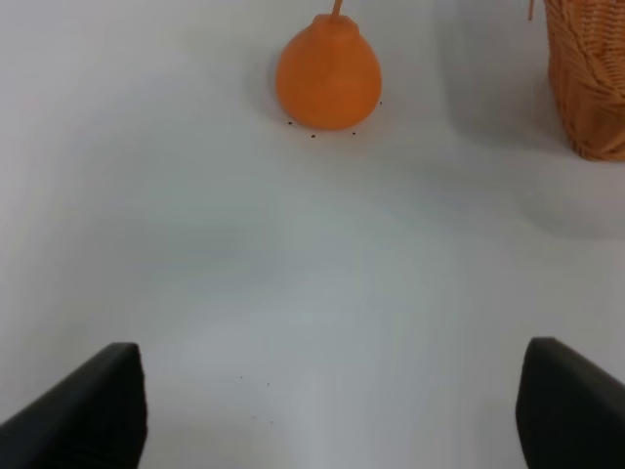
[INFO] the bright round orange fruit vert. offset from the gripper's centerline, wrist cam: 0.015 m up
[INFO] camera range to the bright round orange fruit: 0.435 m
